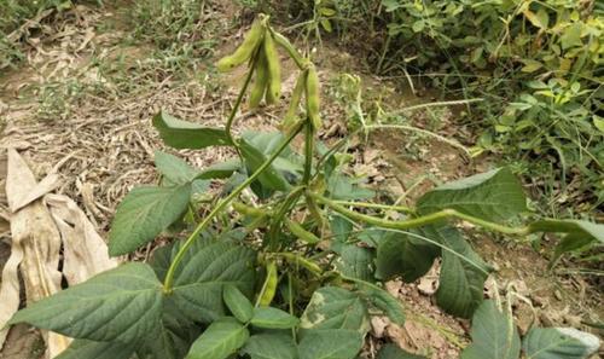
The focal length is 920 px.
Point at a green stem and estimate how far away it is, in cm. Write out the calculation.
Location: (418, 219)
Endpoints: (309, 195), (529, 231)
Size in pixels = √((529 - 309)² + (231 - 195)²) = 223 px
Physical size ≈ 14.3 cm
Distance = focal length · physical size / size in pixels = 920 · 14.3 / 223 = 59.0 cm
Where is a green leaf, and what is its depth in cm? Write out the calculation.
Location: (102, 307)
Endpoints: (9, 323), (162, 296)
Size in pixels = √((162 - 9)² + (323 - 296)²) = 155 px
Physical size ≈ 10.0 cm
Distance = focal length · physical size / size in pixels = 920 · 10.0 / 155 = 59.4 cm
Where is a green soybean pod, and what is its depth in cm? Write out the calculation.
Location: (272, 70)
Endpoints: (269, 33), (274, 102)
Size in pixels = √((274 - 269)² + (102 - 33)²) = 69 px
Physical size ≈ 4.6 cm
Distance = focal length · physical size / size in pixels = 920 · 4.6 / 69 = 61.3 cm
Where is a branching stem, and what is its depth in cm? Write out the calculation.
Location: (221, 208)
Endpoints: (163, 290), (302, 121)
Size in pixels = √((302 - 163)² + (290 - 121)²) = 219 px
Physical size ≈ 14.7 cm
Distance = focal length · physical size / size in pixels = 920 · 14.7 / 219 = 61.8 cm
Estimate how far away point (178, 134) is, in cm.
68.7
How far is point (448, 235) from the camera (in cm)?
67.1
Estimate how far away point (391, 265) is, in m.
0.69
